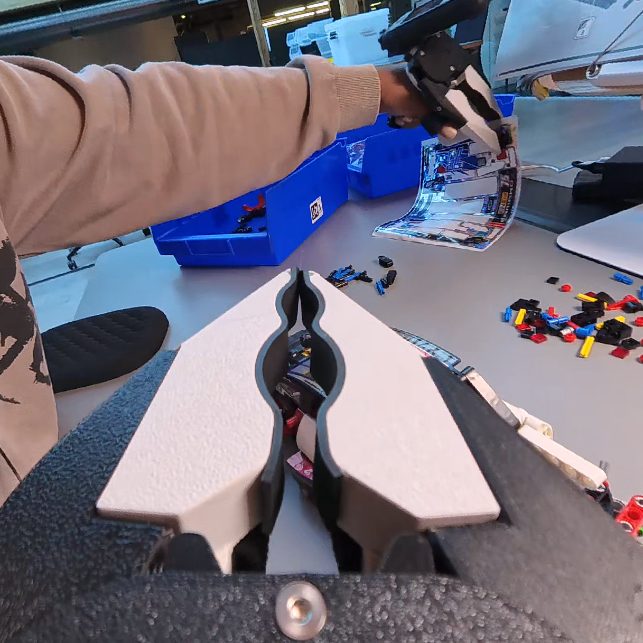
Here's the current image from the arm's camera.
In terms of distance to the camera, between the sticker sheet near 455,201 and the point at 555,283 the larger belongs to the sticker sheet near 455,201.
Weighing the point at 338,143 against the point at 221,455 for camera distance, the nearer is the point at 221,455.
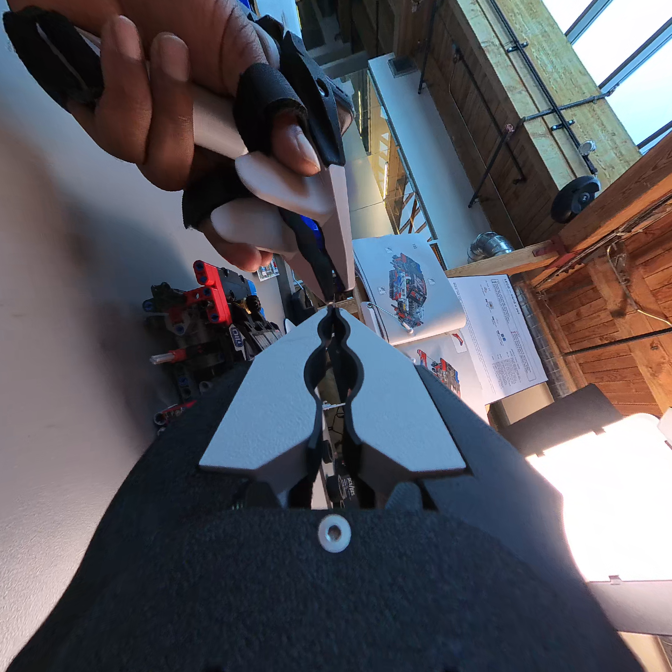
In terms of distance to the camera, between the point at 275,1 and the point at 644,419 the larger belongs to the point at 275,1.
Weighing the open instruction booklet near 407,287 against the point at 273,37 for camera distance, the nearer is the point at 273,37.
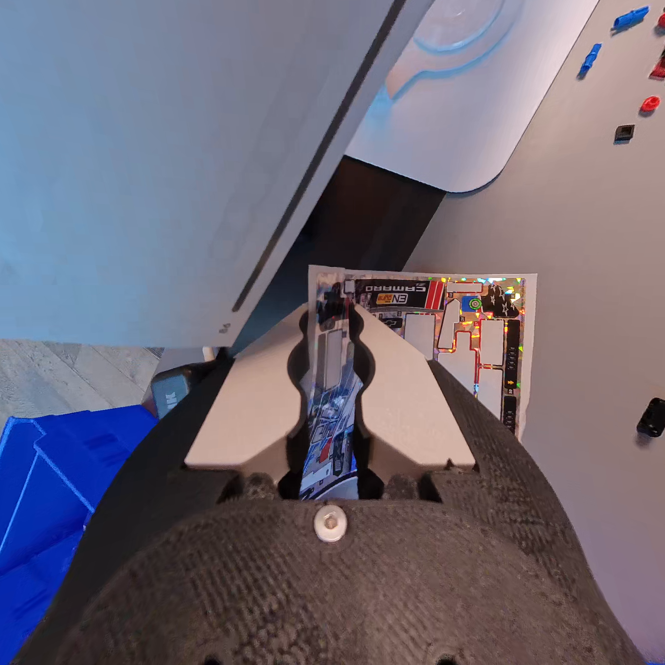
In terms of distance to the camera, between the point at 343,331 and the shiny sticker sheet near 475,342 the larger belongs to the shiny sticker sheet near 475,342.
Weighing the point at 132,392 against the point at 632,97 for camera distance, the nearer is the point at 632,97.
